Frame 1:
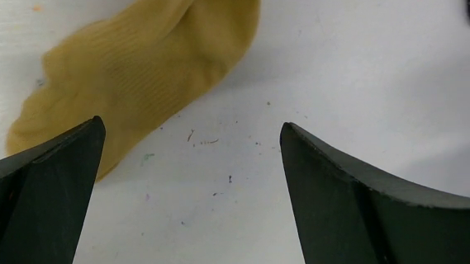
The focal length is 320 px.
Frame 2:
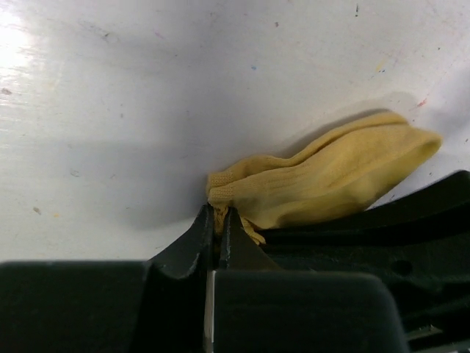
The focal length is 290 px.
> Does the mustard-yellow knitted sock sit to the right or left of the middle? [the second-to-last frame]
left
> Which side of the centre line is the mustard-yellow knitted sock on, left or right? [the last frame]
right
